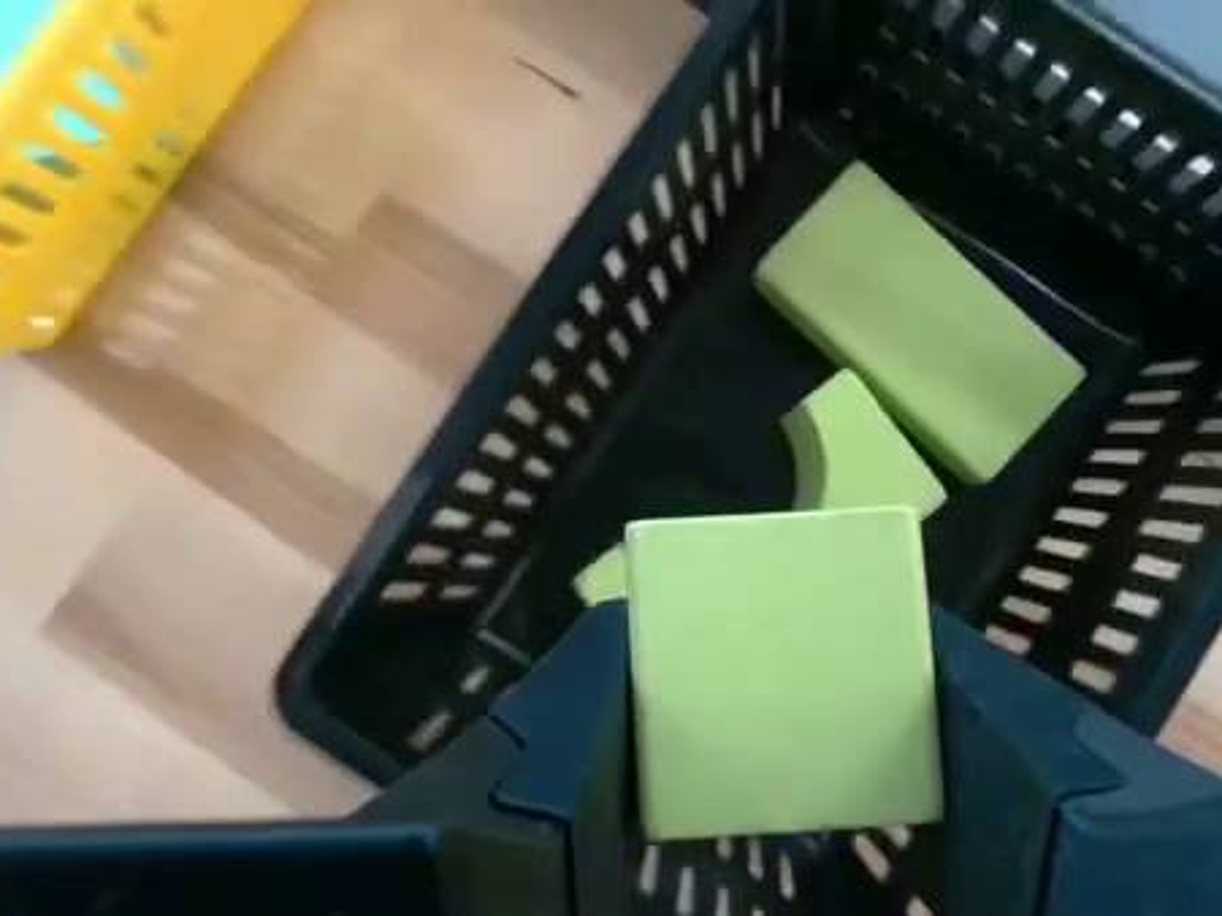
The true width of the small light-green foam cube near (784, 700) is 2.9 cm.
